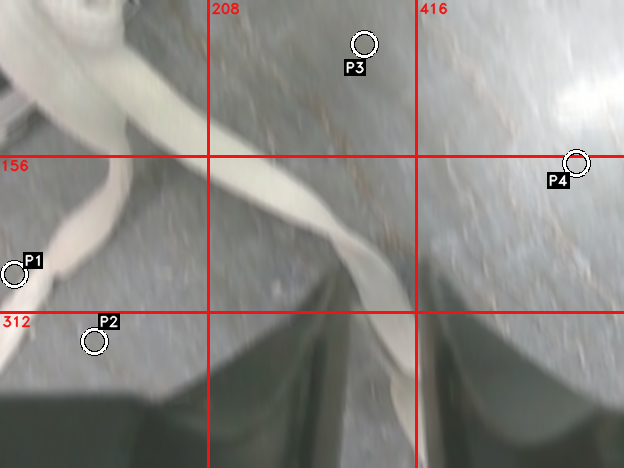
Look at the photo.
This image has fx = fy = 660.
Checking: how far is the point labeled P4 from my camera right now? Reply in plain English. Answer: It's about 131 millimeters away.
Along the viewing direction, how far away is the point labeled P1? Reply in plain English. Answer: About 178 millimeters.
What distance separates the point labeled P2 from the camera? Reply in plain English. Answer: Roughly 181 millimeters from the viewpoint.
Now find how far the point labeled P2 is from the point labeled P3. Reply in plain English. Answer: Around 106 millimeters, point to point.
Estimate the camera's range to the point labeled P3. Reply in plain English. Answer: It's 132 millimeters away.
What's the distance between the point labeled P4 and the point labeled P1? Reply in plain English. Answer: Best guess: 140 millimeters.
